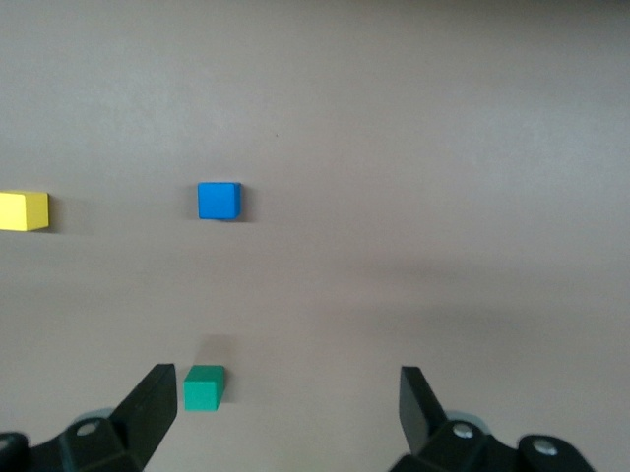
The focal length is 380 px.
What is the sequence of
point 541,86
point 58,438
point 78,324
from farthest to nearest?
1. point 78,324
2. point 541,86
3. point 58,438

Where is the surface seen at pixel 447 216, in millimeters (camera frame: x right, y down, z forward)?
(198, -32, 581)

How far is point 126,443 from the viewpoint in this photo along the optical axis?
117 millimetres

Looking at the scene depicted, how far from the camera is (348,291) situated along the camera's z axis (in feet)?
1.96

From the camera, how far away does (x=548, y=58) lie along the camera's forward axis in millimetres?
546

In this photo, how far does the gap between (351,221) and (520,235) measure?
0.869 feet

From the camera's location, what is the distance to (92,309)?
0.59 m

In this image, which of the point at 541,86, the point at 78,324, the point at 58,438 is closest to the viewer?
the point at 58,438

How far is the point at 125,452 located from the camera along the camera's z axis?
10.8cm

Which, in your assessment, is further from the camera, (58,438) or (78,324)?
(78,324)

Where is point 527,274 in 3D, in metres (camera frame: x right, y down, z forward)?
(0.333, 0.059, 0.601)

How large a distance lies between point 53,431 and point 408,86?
0.78 meters

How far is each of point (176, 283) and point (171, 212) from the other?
0.360 feet

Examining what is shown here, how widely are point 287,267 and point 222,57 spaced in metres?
0.32

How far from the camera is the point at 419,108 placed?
0.55m

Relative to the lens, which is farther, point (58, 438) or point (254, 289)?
point (254, 289)

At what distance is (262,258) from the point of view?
58.4cm

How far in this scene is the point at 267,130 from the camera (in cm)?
55.1

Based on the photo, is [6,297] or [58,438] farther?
[6,297]

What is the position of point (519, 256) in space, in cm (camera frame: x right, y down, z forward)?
(31.7, 2.9, 59.5)

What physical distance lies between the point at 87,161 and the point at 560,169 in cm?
70.5

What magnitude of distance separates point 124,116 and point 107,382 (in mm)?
418

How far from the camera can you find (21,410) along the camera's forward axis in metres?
0.61
